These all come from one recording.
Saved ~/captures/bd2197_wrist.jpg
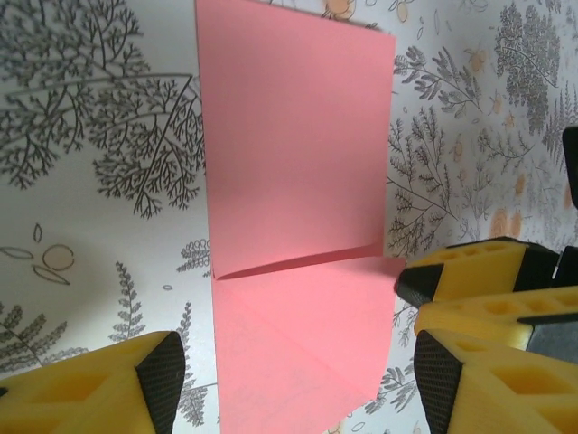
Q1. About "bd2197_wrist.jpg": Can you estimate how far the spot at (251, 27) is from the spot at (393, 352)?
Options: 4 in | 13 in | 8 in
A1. 8 in

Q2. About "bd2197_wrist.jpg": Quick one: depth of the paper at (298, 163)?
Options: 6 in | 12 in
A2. 6 in

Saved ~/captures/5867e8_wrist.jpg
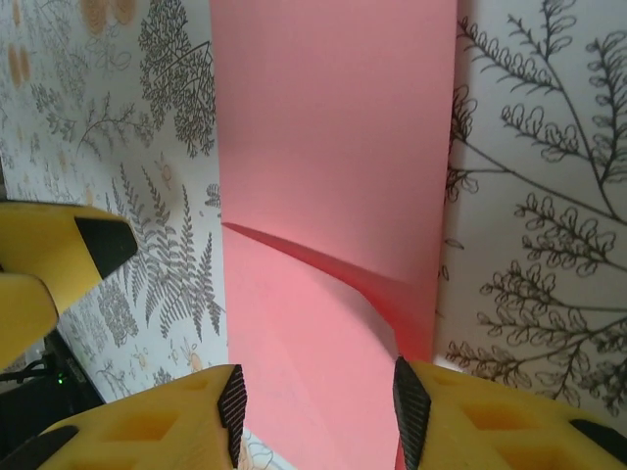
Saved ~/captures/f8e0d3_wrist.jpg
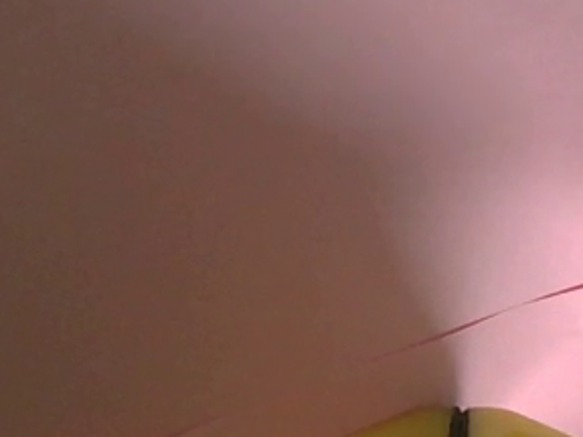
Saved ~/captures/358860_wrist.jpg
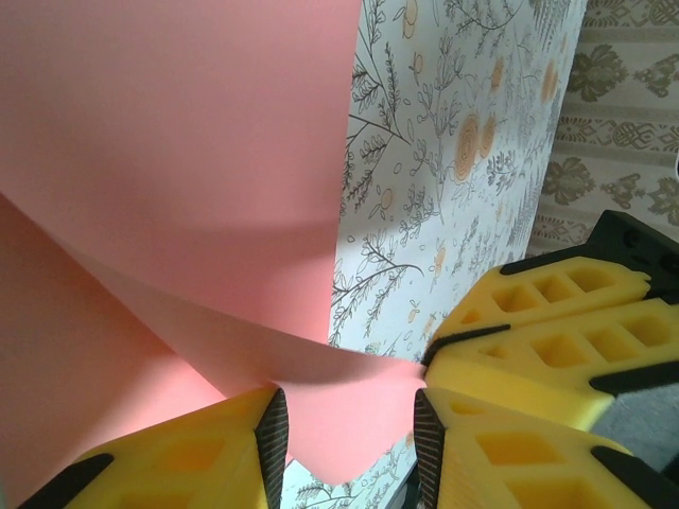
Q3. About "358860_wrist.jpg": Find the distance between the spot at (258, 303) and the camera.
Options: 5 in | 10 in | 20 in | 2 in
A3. 5 in

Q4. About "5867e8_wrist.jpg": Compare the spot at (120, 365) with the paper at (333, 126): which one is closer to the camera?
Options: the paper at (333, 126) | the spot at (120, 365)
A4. the paper at (333, 126)

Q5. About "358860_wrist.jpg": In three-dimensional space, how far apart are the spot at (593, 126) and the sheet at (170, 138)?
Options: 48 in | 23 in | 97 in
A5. 23 in

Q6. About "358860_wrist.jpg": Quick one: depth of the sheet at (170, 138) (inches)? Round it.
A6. 3 in

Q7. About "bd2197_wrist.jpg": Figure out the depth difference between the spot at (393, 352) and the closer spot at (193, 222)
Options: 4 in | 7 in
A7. 4 in

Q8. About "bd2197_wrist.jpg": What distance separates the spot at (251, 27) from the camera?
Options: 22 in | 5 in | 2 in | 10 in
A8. 5 in

